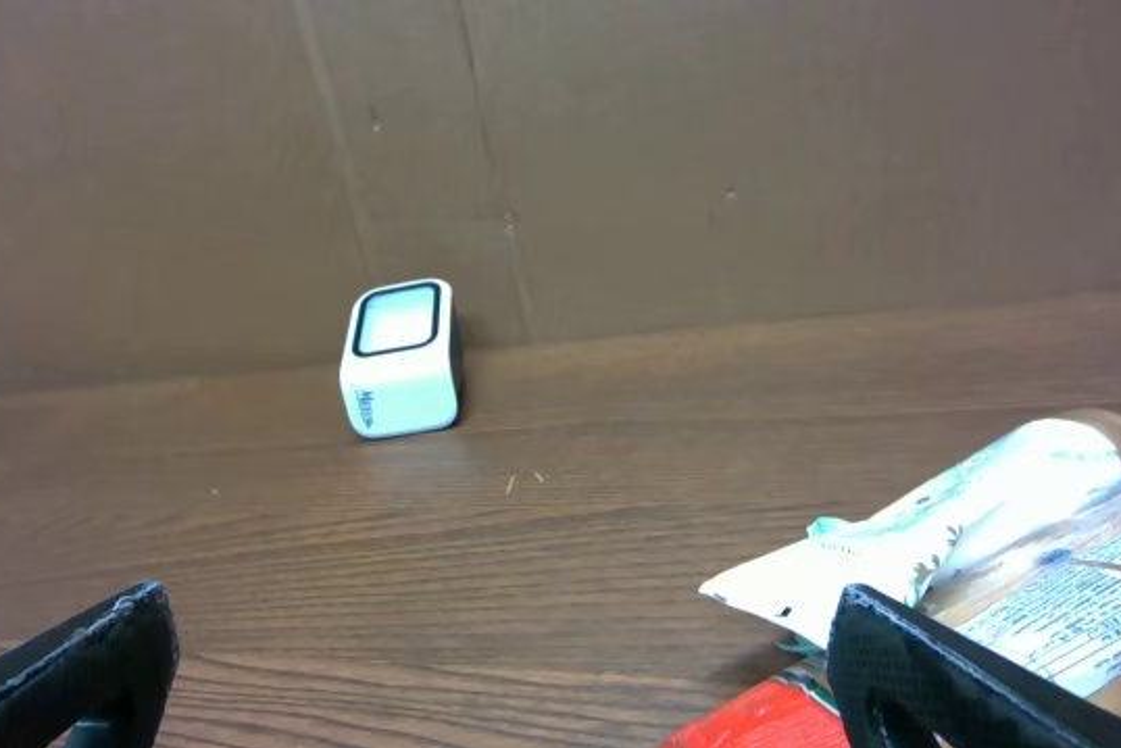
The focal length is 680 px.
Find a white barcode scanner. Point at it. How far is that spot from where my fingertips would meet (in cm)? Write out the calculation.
Where the fingertips would meet: pixel (496, 620), depth: about 9.5 cm
White barcode scanner: pixel (401, 376), depth: about 51.8 cm
Forward = object depth - fingertip depth = 51.8 - 9.5 = 42.3 cm
Right of the fingertips: about -7.4 cm
Down from the fingertips: about -3.1 cm
Distance = sqrt(forward^2 + right^2 + down^2) = sqrt(42.3^2 + (-7.4)^2 + (-3.1)^2) = 43.1 cm
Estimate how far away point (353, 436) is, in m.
0.560
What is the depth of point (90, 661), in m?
0.076
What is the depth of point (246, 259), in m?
0.706
